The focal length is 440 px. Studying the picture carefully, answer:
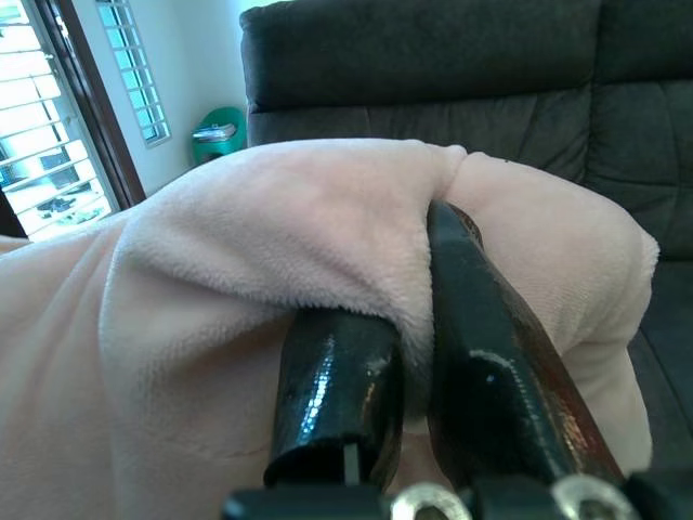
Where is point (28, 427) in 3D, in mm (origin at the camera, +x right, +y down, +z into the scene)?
(-70, 39, 94)

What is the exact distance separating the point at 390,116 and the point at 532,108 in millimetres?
268

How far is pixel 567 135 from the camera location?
2.653 feet

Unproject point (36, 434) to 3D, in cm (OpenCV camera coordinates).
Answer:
(-6.7, 4.1, 9.3)

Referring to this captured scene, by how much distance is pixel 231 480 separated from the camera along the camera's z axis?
0.07 m

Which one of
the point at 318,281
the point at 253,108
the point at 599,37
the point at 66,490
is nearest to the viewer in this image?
the point at 318,281

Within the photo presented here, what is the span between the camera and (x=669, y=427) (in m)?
0.49

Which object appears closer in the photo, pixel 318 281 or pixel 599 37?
pixel 318 281

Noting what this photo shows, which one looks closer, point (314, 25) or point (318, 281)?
point (318, 281)

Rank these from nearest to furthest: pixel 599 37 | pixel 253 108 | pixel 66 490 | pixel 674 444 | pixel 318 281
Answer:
pixel 318 281 < pixel 66 490 < pixel 674 444 < pixel 599 37 < pixel 253 108

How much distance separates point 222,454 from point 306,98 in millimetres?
884

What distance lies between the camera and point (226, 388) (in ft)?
0.24

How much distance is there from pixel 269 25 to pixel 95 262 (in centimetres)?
87.8

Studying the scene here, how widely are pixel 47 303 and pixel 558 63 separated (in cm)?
88.9

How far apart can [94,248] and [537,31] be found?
2.817ft

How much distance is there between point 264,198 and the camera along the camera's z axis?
6.8 cm

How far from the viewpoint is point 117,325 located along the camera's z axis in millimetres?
76

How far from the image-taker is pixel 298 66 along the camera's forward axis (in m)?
0.86

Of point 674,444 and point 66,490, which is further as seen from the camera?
point 674,444

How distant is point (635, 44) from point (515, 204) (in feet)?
2.90

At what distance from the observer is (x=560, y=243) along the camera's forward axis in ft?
0.28

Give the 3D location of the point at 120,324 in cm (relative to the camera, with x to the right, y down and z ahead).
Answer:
(-3.9, 1.3, 7.5)

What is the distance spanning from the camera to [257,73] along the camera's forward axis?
89.6 centimetres
